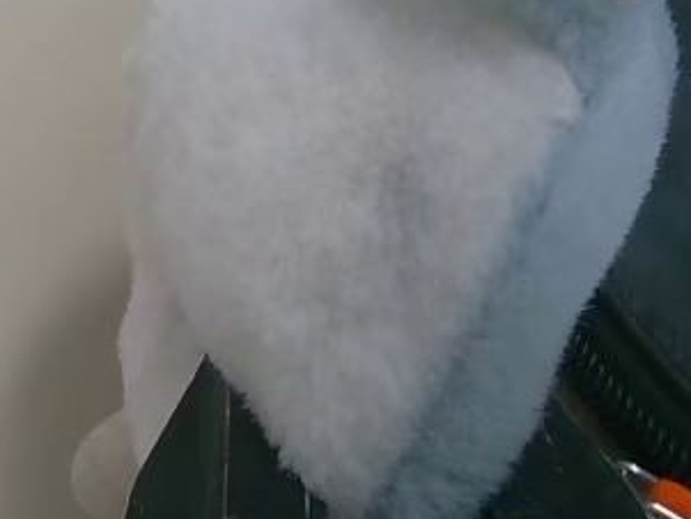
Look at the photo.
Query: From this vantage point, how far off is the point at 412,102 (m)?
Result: Approx. 0.067 m.
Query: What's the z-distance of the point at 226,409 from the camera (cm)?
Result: Approx. 6.8 cm.
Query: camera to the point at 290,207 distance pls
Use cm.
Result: Approx. 6.9 cm.
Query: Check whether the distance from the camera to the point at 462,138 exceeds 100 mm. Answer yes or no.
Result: No.
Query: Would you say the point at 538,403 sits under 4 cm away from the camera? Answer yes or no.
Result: No.
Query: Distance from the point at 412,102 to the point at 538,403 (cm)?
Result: Approx. 2.4 cm.
